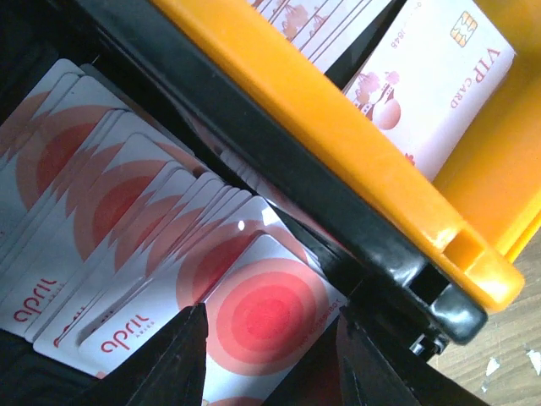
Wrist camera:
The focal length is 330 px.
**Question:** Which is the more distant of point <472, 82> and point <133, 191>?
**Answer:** Point <472, 82>.

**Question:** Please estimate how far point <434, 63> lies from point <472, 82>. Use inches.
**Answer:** Approximately 0.8 inches.

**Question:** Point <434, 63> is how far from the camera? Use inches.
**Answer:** Approximately 5.1 inches.

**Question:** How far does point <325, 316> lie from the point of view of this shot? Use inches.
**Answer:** Approximately 5.2 inches.

